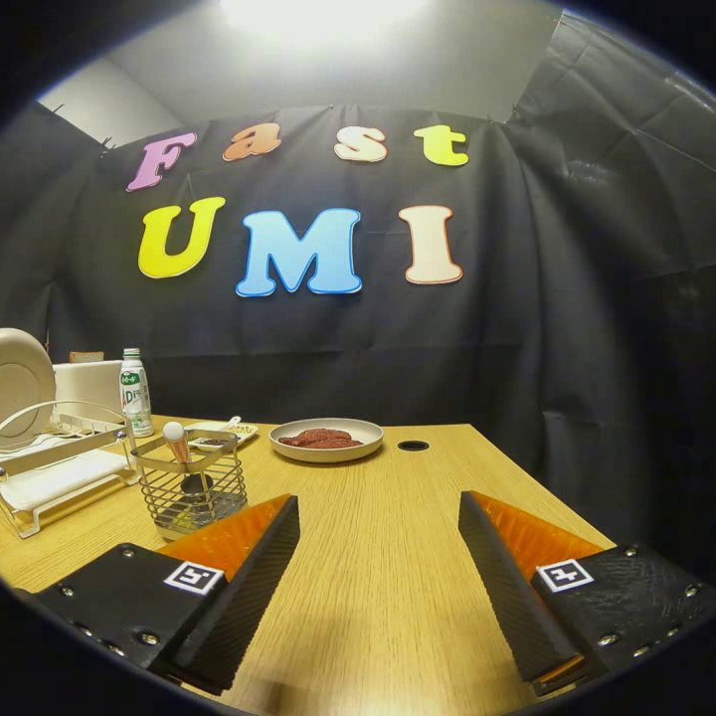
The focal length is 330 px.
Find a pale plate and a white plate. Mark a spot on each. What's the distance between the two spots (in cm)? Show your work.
Pale plate: at (245, 431), depth ≈ 59.5 cm
White plate: at (364, 431), depth ≈ 61.3 cm
Offset in the image plane ≈ 23.8 cm
Depth offset = 61.3 - 59.5 = 1.8 cm
Distance = sqrt(offset in the image plane^2 + depth offset^2) = sqrt(23.8^2 + 1.8^2) = 23.9 cm
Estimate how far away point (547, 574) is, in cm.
6.5
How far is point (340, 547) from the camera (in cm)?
23.7
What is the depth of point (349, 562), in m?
0.216
